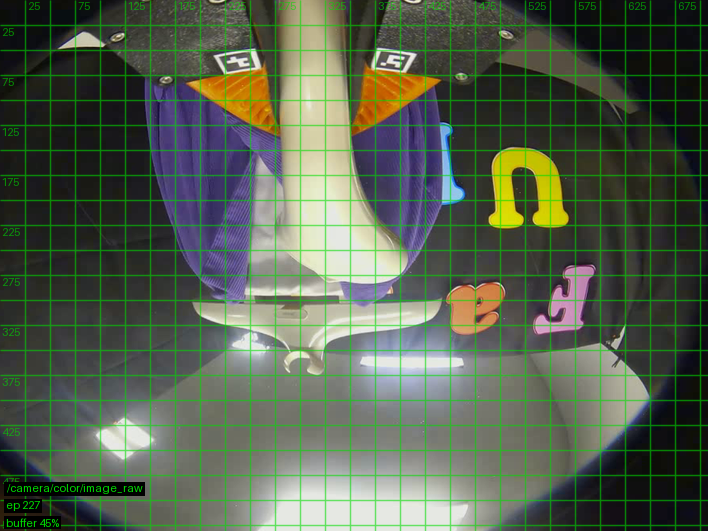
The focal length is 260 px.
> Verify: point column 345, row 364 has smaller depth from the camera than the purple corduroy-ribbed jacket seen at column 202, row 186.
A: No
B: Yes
A
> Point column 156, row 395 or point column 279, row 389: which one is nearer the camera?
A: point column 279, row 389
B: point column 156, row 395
B
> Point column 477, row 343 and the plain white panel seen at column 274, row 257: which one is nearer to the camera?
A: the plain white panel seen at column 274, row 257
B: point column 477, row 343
A
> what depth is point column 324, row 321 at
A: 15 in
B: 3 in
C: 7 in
A
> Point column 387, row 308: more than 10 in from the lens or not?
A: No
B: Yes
B
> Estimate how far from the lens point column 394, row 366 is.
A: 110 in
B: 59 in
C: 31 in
A
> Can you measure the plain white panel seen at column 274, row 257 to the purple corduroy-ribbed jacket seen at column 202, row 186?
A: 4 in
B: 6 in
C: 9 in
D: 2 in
B
